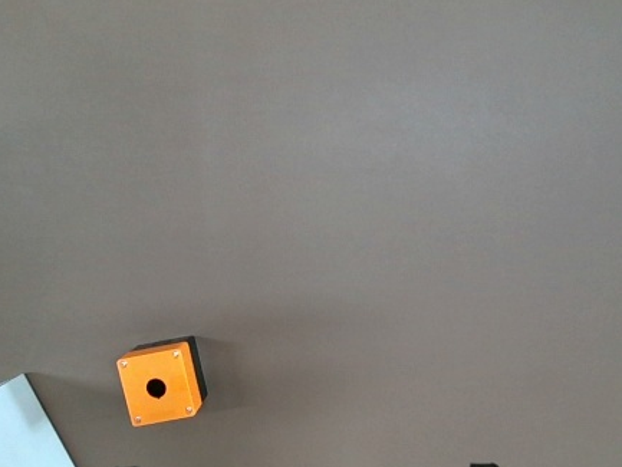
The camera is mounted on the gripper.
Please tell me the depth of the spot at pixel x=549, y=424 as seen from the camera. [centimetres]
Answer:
64.3 centimetres
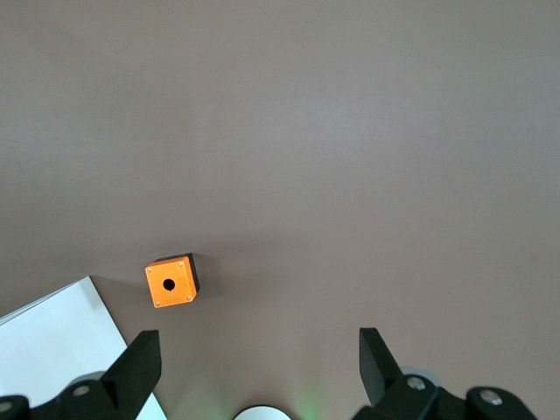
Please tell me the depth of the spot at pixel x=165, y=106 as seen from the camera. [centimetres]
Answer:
62.5 centimetres
